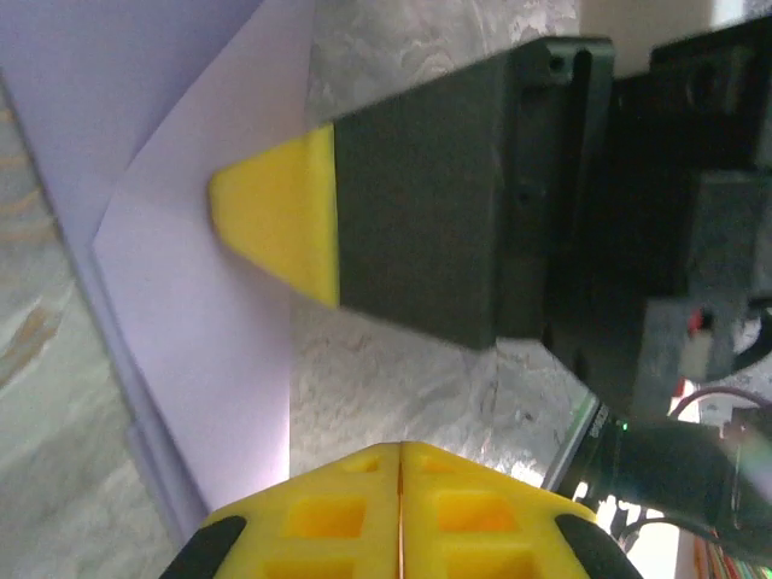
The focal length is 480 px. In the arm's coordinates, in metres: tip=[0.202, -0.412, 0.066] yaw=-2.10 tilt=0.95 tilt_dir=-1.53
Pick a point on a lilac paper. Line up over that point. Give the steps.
Lilac paper: pixel (202, 319)
Where the gripper would land: (256, 423)
Offset right in the picture ≈ -0.016 m
Offset up in the picture ≈ 0.029 m
Picture right, in the arm's axes = (cos(yaw), sin(yaw)) = (cos(-2.10), sin(-2.10)) = (-0.505, -0.863)
Picture up, in the arm's axes = (-sin(yaw), cos(yaw)) = (0.863, -0.505)
Move = offset right × picture right + offset up × picture up = -0.016 × (-0.505, -0.863) + 0.029 × (0.863, -0.505) = (0.033, -0.001) m
Goal = tip + move = (0.202, -0.412) + (0.033, -0.001) = (0.235, -0.413) m
Distance to move = √(0.033² + (-0.001)²) = 0.033 m
Lined up to begin with (within 0.02 m)? 0.033 ≥ 0.02, so no
